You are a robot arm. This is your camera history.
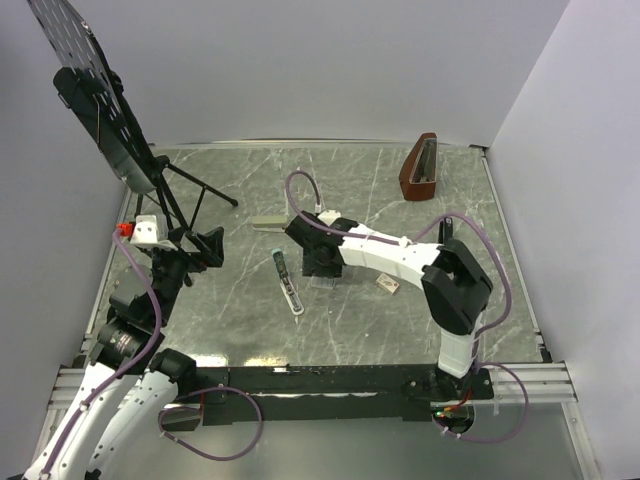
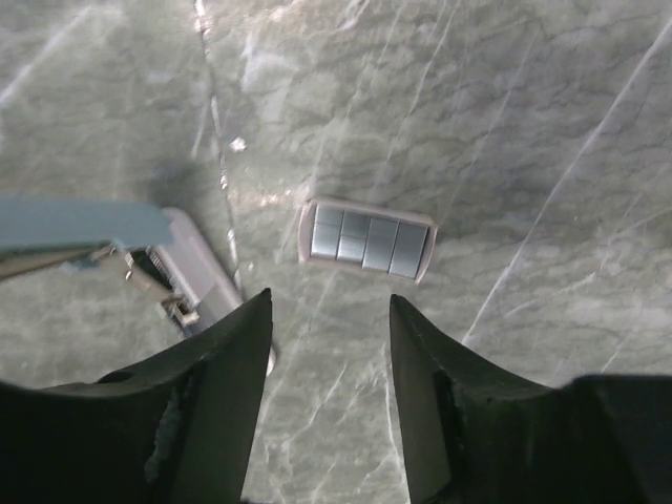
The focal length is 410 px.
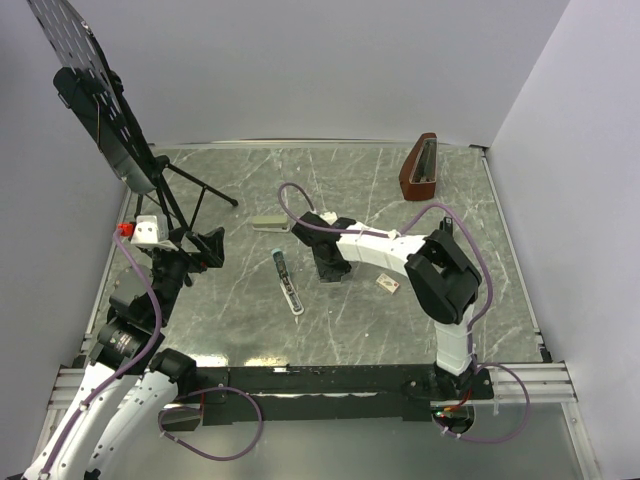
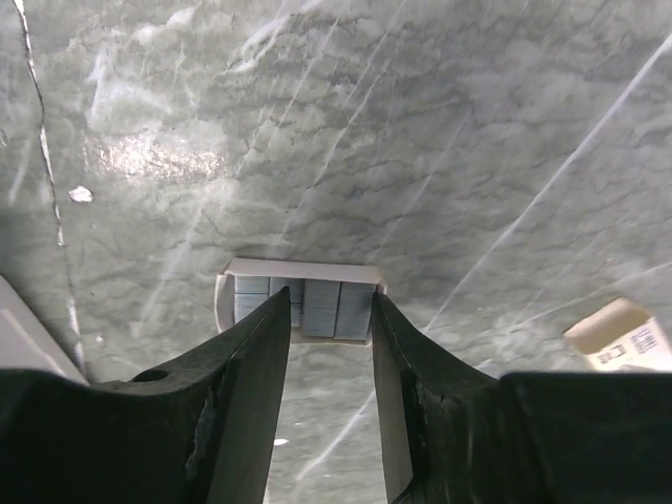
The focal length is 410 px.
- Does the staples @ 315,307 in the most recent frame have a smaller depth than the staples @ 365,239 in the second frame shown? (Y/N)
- Y.
